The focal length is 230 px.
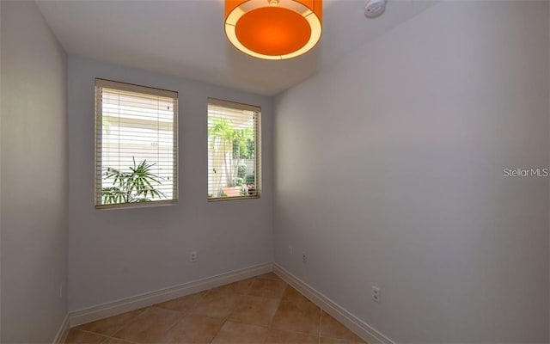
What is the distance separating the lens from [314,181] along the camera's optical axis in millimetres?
2574

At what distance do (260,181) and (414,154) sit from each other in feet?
6.58

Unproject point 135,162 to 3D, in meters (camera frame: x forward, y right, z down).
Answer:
(2.44, -1.47, -0.09)

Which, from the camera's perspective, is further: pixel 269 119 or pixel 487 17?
pixel 269 119

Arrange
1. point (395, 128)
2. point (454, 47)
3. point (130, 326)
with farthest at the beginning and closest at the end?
point (130, 326), point (395, 128), point (454, 47)

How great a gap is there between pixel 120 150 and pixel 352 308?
272 cm

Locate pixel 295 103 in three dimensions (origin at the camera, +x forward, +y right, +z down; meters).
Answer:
(2.87, 0.25, -0.85)

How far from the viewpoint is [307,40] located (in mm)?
1249

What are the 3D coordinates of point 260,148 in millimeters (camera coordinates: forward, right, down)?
(3252, -199, -332)

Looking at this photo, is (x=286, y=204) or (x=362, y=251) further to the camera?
(x=286, y=204)

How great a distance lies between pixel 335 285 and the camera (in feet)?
7.56

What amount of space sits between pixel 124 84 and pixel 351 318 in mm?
3154

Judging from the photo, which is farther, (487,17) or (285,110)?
(285,110)

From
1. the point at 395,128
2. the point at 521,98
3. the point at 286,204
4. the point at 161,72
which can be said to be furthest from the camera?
the point at 286,204

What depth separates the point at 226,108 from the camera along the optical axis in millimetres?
3016

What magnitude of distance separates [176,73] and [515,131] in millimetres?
2818

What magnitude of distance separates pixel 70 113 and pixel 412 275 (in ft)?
10.4

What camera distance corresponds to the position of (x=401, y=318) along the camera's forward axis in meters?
1.73

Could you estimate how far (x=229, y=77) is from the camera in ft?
8.66

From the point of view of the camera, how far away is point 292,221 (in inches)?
115

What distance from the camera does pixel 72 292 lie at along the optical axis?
6.98ft

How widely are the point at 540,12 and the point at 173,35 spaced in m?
2.26

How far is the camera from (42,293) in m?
1.58
